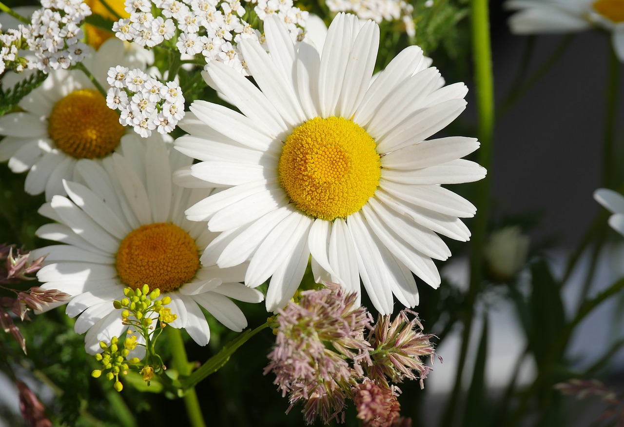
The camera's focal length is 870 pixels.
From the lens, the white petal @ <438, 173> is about 0.143 m away.
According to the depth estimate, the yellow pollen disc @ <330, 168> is 0.147 m from the camera.
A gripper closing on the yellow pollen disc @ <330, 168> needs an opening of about 0.017 m.
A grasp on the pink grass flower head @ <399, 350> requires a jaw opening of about 0.012 m.
